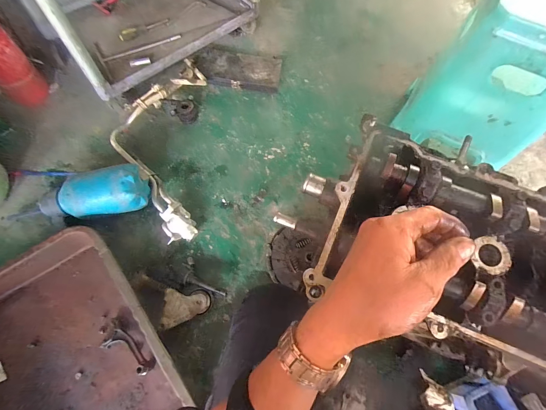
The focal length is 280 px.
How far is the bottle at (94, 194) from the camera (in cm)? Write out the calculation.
Edges: (38, 204), (149, 185)
Physical size ≈ 32.5 cm
Size in pixels = √((149 − 38)² + (204 − 185)²) = 113 px
Depth = focal length × physical size / size in pixels = 280 × 32.5 / 113 = 80.5 cm
